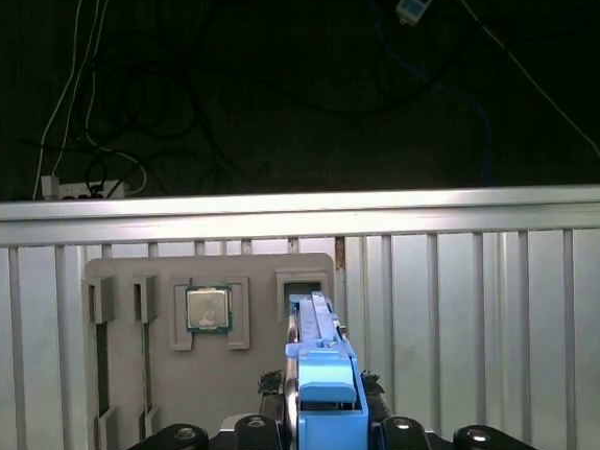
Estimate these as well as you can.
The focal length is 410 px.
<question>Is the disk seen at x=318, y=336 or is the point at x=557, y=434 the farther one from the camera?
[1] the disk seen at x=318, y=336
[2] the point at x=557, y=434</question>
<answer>[2] the point at x=557, y=434</answer>
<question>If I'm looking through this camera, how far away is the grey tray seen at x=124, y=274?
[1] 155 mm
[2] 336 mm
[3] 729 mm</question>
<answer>[2] 336 mm</answer>
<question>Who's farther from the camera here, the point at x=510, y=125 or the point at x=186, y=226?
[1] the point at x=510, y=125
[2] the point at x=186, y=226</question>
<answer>[1] the point at x=510, y=125</answer>
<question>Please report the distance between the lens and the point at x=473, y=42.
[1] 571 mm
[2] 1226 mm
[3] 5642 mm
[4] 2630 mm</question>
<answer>[2] 1226 mm</answer>
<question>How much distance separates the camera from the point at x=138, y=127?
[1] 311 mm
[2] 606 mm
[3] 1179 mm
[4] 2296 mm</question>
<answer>[3] 1179 mm</answer>
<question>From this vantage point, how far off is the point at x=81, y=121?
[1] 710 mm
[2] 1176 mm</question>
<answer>[2] 1176 mm</answer>
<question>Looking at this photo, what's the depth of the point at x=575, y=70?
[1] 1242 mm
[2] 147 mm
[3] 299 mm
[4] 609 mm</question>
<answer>[1] 1242 mm</answer>
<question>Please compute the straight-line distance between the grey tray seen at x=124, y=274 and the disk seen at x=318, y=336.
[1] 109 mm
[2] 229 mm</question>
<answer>[2] 229 mm</answer>
